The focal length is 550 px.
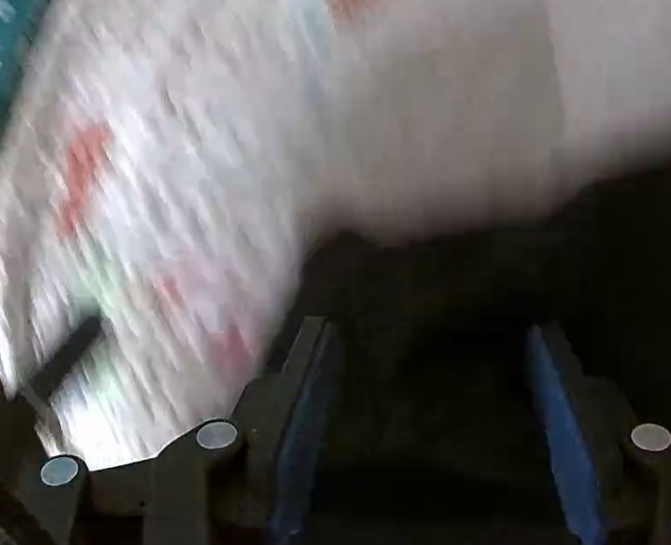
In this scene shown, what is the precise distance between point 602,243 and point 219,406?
16.6 cm

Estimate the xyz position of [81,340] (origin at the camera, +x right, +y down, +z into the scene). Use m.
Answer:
(-0.092, 0.027, 0.181)

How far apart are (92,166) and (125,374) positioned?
153 mm

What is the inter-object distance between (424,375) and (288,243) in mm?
87

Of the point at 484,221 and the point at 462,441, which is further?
the point at 484,221

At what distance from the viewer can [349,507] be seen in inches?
6.58

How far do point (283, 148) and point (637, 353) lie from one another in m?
0.17

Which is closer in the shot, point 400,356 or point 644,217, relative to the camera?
point 644,217

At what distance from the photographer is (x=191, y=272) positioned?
25.8 centimetres

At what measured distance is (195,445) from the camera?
84 millimetres

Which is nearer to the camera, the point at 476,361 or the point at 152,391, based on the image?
the point at 476,361

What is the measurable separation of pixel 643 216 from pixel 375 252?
0.300 feet

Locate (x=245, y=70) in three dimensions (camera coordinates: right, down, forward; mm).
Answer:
(-49, -102, 267)

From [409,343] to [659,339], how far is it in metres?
0.07

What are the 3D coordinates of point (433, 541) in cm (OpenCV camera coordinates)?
(2.6, 8.4, 15.2)

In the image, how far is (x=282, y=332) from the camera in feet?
0.69

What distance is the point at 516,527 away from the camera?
138mm

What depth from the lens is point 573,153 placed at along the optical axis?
0.15 m

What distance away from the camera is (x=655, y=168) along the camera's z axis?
5.22 inches

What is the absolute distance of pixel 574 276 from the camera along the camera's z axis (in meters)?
0.14

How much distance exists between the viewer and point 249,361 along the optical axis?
0.22 metres

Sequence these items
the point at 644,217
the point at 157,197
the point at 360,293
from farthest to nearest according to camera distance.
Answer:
the point at 157,197, the point at 360,293, the point at 644,217

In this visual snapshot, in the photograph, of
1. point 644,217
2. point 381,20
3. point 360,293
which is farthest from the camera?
point 381,20
